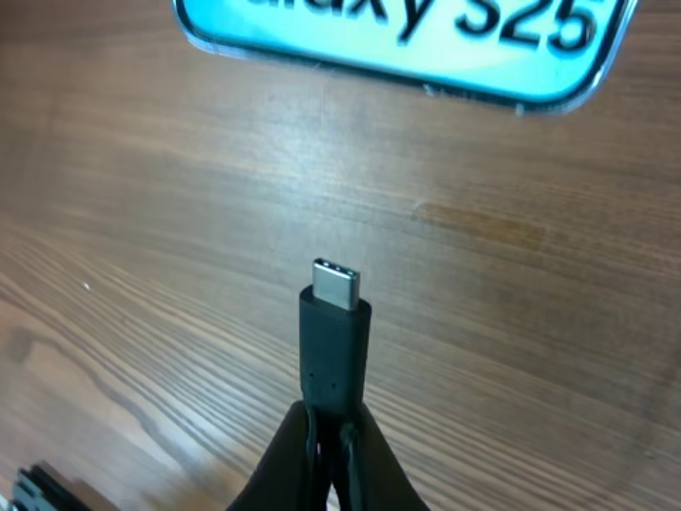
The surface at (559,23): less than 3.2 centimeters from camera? No.
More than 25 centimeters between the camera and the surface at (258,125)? Yes.
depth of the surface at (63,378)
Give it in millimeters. 477 millimeters.
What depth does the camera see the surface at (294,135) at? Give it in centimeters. 38.4 centimeters.
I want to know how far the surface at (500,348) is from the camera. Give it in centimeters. 29.7 centimeters.
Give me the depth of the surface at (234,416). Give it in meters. 0.379 meters.
